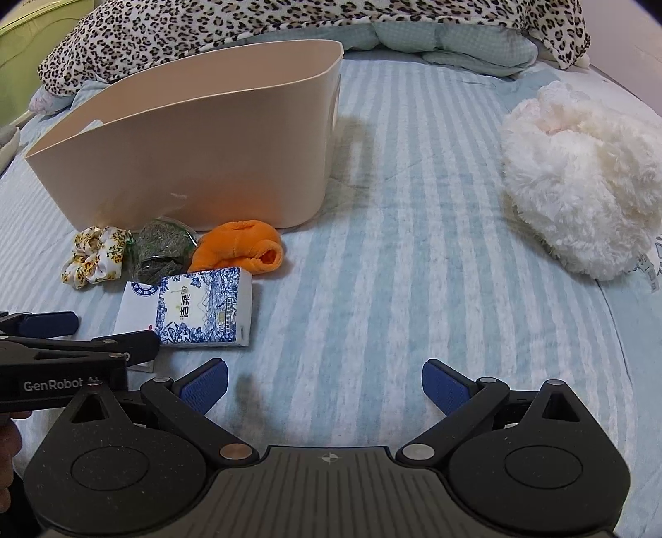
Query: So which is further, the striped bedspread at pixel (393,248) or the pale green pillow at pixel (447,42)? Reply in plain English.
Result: I'd go with the pale green pillow.
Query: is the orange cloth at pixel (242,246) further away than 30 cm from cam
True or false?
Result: False
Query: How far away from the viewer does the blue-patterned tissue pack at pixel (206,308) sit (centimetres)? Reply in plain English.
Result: Around 17.2 cm.
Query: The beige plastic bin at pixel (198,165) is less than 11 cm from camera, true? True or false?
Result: False
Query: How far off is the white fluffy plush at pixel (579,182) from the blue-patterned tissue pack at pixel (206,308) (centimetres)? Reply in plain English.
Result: About 27.3 cm apart.
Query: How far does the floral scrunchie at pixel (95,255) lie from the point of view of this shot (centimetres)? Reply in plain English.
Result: The depth is 19.6 cm.
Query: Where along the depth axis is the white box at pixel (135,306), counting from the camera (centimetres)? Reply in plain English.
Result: The white box at pixel (135,306) sits about 18.1 cm away.
